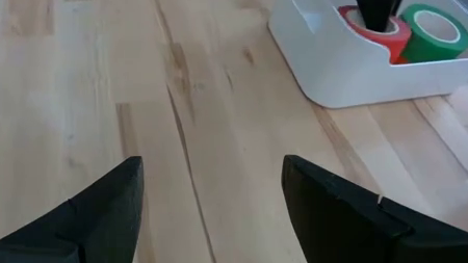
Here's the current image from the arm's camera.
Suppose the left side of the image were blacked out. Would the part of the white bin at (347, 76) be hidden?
no
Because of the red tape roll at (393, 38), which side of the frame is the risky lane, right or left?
right
